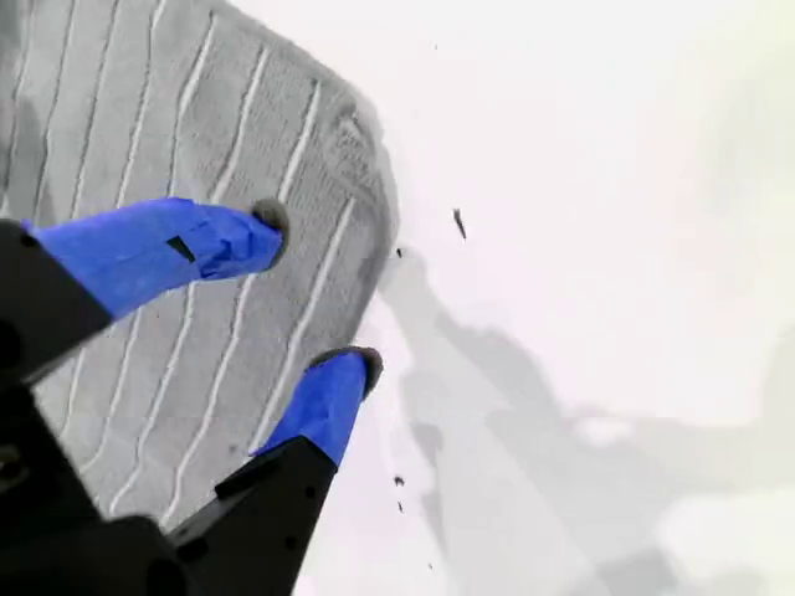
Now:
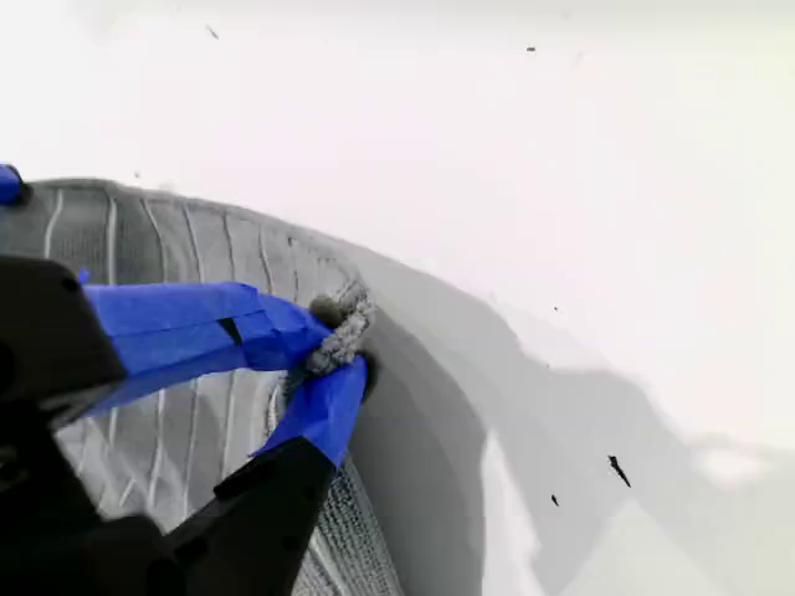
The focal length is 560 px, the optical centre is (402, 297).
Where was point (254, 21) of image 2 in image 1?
out of view
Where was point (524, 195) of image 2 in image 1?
out of view
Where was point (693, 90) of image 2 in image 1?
out of view
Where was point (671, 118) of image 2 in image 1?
out of view
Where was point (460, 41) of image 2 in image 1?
out of view
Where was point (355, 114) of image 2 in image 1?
out of view
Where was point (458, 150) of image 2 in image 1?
out of view
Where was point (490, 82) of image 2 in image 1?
out of view
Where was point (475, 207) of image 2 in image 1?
out of view
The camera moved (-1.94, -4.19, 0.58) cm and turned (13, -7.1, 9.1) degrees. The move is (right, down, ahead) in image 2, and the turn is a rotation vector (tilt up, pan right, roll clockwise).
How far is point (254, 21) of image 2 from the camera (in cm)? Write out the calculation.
Match in image 1: out of view, so can't triangulate
Depth by eye ≈ 21.8 cm
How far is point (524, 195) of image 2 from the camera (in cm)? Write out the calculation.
Match in image 1: out of view, so can't triangulate
Depth by eye ≈ 16.8 cm
